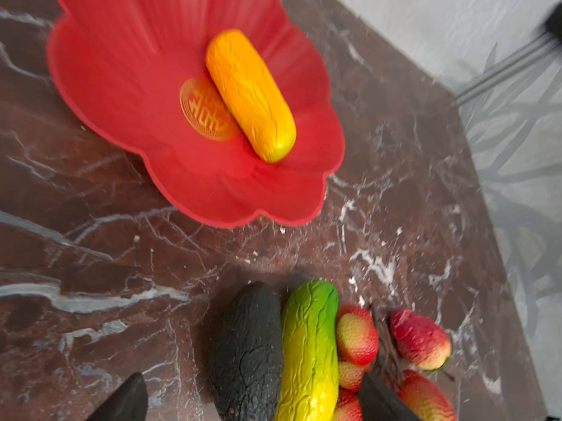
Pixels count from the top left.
Prompt: If the hand sits mid-frame, which side of it, right or left, has more room to spare because of the fruit bowl at 125,48?
Response: right

Prompt: If you numbered the yellow fruit at 239,71 and the strawberry at 424,345 from left to right, which would get number 1: the yellow fruit at 239,71 or the strawberry at 424,345?
Response: the yellow fruit

Prompt: Would the strawberry at 424,345 appear on the left or right if this photo were shown unmirrored?
Response: right

Prompt: For someone facing the lens head-on, which arm, right or left, would have to reach across their body to touch the fruit bowl at 125,48?
Response: left

